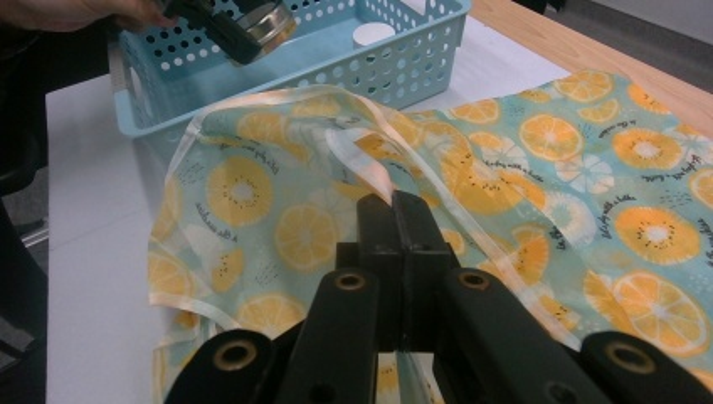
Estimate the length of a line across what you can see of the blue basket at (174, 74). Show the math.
Physical span ≈ 29.5 cm
Edge pixels: (113, 79), (460, 41)
Apparent span = sqrt((460 - 113)^2 + (79 - 41)^2) = 349 px
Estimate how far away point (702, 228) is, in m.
0.242
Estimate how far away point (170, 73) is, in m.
0.420
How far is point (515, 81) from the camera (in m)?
0.371
